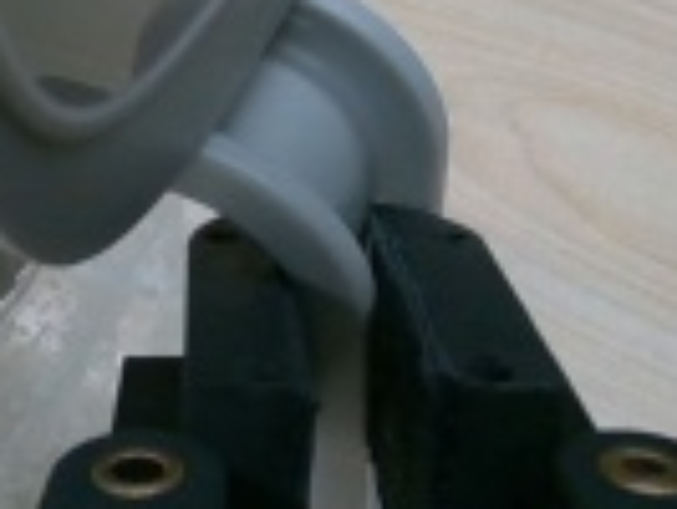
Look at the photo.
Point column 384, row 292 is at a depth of 10 cm.
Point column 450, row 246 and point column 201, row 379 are 3 cm apart.
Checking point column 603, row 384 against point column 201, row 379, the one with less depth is point column 201, row 379.
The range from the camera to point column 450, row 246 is 10 cm.
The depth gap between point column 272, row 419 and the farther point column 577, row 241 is 12 cm.
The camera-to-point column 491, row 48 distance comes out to 22 cm.
